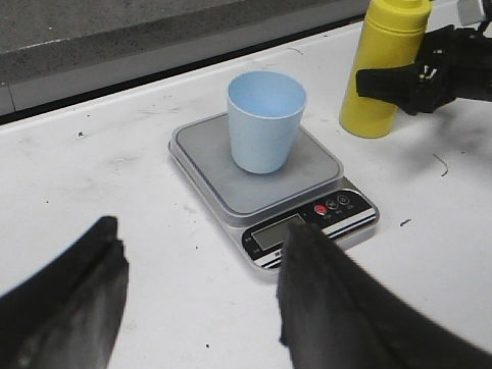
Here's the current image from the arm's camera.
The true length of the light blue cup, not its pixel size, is 0.101 m.
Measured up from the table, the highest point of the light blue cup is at 0.120 m.
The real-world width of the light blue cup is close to 0.066 m.
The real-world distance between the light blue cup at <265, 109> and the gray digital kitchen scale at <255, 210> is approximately 0.108 m.
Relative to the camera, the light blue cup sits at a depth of 0.512 m.
